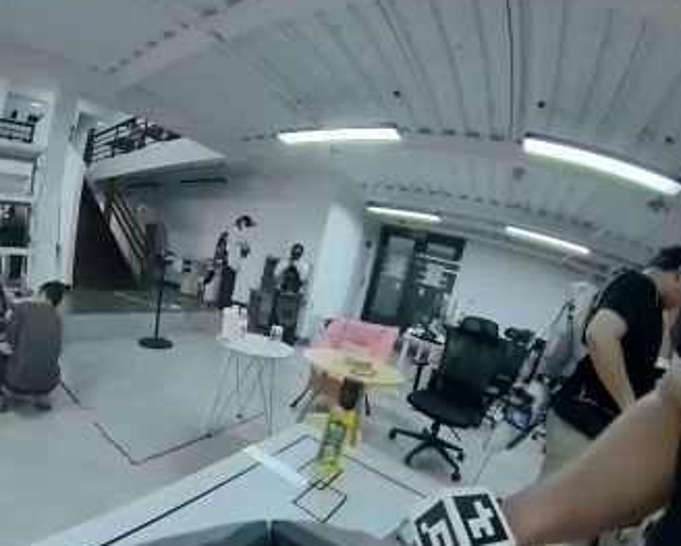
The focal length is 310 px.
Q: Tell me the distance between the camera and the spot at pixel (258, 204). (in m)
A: 5.21 m.
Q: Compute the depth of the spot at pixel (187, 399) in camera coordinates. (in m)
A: 2.11 m.
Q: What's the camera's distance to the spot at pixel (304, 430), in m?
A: 0.69 m.
